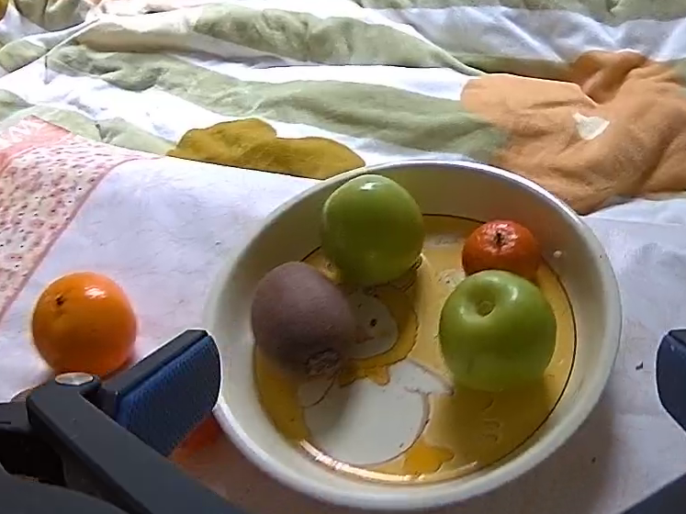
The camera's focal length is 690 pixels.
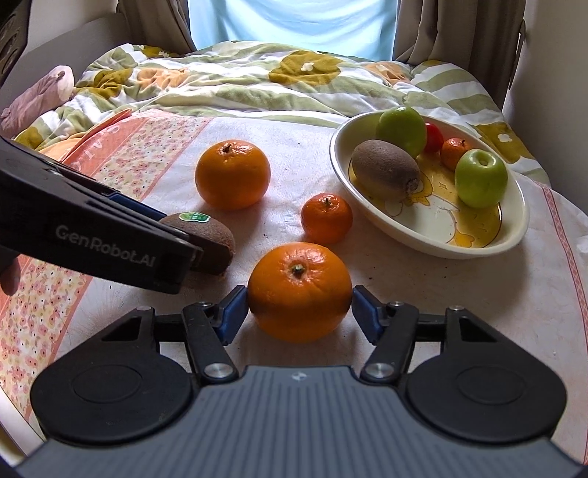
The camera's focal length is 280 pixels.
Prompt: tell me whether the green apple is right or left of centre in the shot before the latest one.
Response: right

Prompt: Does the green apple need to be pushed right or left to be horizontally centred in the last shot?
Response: left

